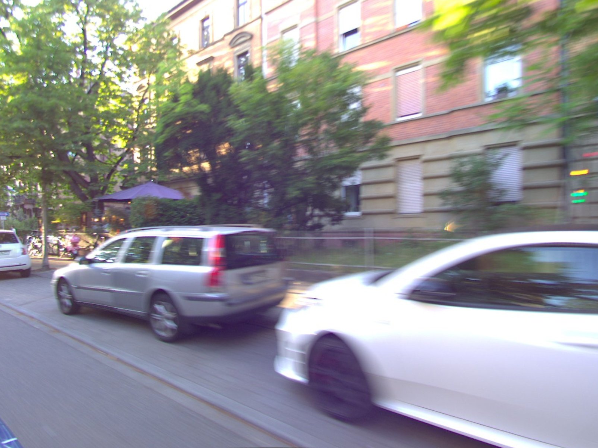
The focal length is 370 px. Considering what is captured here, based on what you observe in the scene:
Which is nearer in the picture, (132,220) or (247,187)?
(247,187)

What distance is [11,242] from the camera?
11.0 m

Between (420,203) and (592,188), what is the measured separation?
5286 mm

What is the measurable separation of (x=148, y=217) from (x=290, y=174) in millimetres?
6653

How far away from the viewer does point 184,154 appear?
33.5 ft

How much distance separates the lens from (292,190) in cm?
996

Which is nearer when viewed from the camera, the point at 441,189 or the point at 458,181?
the point at 458,181

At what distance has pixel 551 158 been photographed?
11976 mm

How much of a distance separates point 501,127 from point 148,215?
12341 millimetres

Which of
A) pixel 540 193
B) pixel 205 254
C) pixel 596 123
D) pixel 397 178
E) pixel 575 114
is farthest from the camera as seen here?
pixel 397 178

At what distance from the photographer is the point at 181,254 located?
5.00m

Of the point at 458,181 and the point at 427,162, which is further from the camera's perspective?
the point at 427,162

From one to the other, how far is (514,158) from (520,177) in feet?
2.10

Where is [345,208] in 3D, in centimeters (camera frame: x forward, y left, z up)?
(1238, -152, 49)

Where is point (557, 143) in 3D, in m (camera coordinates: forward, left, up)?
(11.89, -7.85, 2.38)

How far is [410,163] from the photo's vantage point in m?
15.1

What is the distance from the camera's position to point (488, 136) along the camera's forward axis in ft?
42.8

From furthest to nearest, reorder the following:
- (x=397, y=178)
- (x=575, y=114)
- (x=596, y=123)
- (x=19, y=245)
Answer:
(x=397, y=178), (x=19, y=245), (x=596, y=123), (x=575, y=114)

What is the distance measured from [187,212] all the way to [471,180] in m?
10.6

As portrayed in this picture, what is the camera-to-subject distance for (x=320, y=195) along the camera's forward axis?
483 inches

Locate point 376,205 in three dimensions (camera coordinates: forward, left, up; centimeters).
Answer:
(1573, -320, 75)

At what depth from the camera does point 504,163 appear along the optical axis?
1272 cm

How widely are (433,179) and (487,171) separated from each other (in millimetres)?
2927
